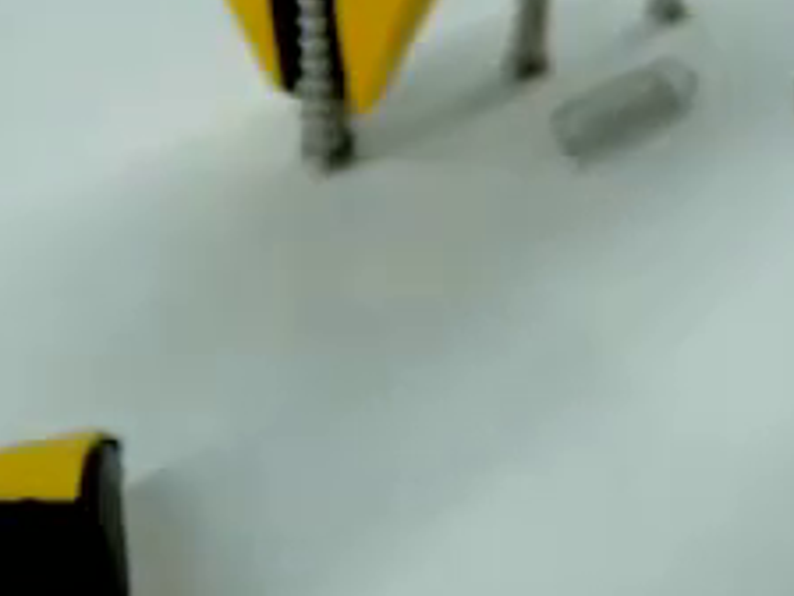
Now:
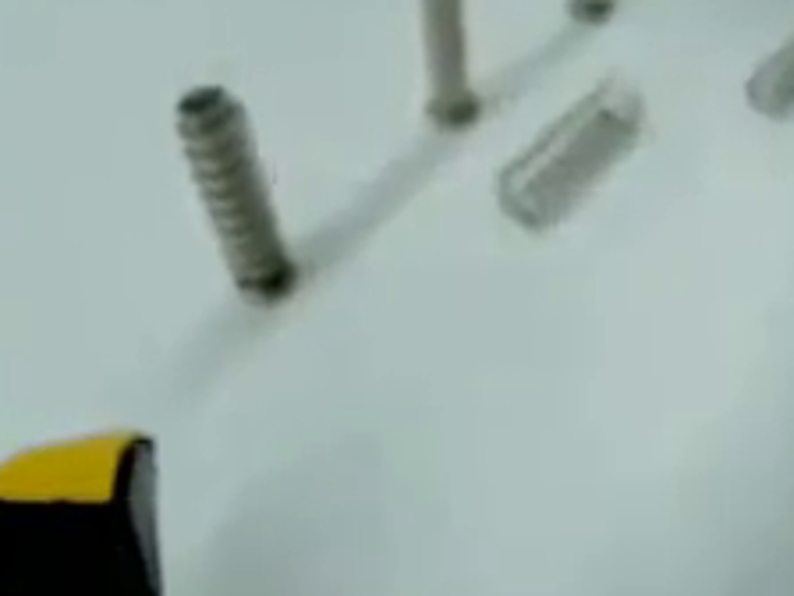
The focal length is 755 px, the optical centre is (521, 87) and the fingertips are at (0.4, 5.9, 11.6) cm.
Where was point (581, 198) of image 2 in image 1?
[629, 150]
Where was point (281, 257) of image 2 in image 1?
[348, 136]
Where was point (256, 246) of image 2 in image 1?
[330, 117]
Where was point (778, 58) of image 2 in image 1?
out of view
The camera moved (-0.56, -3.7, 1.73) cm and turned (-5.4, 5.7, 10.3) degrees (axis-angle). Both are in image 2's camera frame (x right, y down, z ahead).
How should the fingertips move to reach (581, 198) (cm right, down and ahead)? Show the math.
Same point in image 1: (629, 150)
Lens distortion: small
Corrected for the turn = (629, 150) rotated by (5.4, -5.7, -10.3) degrees = (556, 65)
Shift in y = 65 − 198 = -133 px
Pixels from centre = 65 − 87 = -22 px
Depth = (focal length × move down − pixels from centre × move ahead) / shift = (755 × (-3.7) − (-22) × 1.73) / (-133) = (-2793.5 − (-38.06)) / (-133) = -2755.44 / (-133) = 20.7 cm
Right of the camera = (x − centre x) × depth / focal length = (581 − 521) × 20.7 / 755 = 1.6 cm
Down from the camera = (y − centre y) × depth / focal length = (198 − 87) × 20.7 / 755 = 3.0 cm
From the fingertips = (right, down, depth) − fingertips = (1.6, 3.0, 20.7) − (0.4, 5.9, 11.6) = (1.2, -2.9, 9.1) cm
Would closing now pinch that exact spot? no
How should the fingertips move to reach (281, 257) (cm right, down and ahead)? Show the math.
Same point in image 1: (348, 136)
Lens distortion: small
Corrected for the turn = (348, 136) rotated by (5.4, -5.7, -10.3) degrees = (274, 103)
Shift in y = 103 − 257 = -154 px
Pixels from centre = 103 − 87 = 16 px
Depth = (focal length × move down − pixels from centre × move ahead) / shift = (755 × (-3.7) − 16 × 1.73) / (-154) = (-2793.5 − 27.68) / (-154) = -2821.18 / (-154) = 18.3 cm
Right of the camera ≈ -6.1 cm
Down from the camera ≈ 4.3 cm
From the fingertips = (right, down, depth) − fingertips = (-6.1, 4.3, 18.3) − (0.4, 5.9, 11.6) = (-6.5, -1.6, 6.7) cm
Would closing now pinch that exact spot? no
